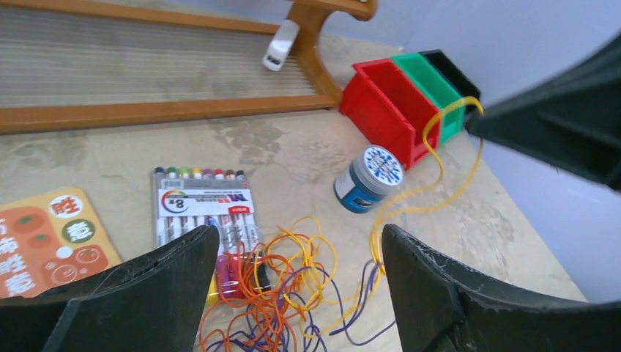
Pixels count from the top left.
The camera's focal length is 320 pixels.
Q1. Which way does the orange notebook travel if it's shoved outward, away from the photo's middle, left or right?
A) left B) right
A1. A

Q2. Taking min over x of the image's centre point and the orange notebook, which would be picked, the centre or the object?
A) the centre B) the object
A2. B

